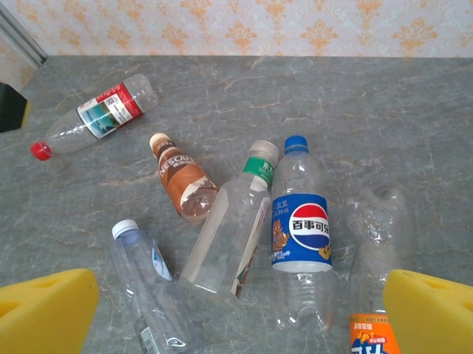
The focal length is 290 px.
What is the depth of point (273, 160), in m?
0.377
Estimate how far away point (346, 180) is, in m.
0.381
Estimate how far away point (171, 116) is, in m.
0.513
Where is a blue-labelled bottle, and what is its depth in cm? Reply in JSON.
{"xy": [303, 272], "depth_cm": 28.5}
